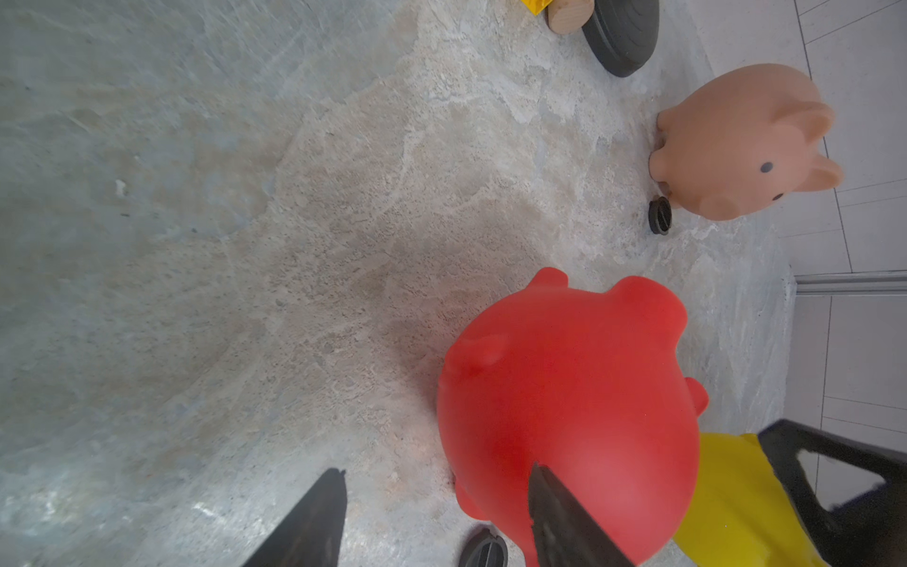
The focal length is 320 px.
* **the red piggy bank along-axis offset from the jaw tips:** 1.9 cm
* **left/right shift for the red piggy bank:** right: 4.2 cm
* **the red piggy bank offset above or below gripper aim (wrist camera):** up: 1.5 cm
